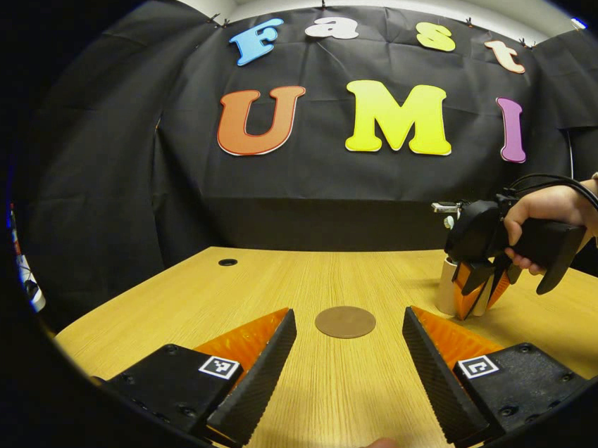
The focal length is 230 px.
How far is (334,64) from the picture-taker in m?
0.594

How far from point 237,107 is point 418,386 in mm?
869

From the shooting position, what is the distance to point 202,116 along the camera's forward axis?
646mm

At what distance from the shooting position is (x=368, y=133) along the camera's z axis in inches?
23.65

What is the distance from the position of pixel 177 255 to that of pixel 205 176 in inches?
12.46

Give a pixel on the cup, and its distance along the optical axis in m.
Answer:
(446, 290), 0.269 m

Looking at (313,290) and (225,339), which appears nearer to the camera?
(225,339)

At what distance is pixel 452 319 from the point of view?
25.2cm

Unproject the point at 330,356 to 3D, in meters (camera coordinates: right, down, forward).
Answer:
(0.027, 0.180, 0.224)

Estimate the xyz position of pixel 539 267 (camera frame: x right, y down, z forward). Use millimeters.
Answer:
(241, 55, 127)

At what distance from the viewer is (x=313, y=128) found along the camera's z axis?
0.624 m

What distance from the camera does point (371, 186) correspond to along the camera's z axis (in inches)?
24.11

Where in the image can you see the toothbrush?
(449, 223)

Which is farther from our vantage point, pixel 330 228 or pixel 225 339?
pixel 330 228

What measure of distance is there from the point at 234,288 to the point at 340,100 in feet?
2.164

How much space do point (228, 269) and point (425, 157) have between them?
2.160 ft

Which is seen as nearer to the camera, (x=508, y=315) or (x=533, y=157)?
(x=508, y=315)

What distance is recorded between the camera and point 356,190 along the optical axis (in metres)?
0.620

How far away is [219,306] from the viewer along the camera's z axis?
0.347 metres
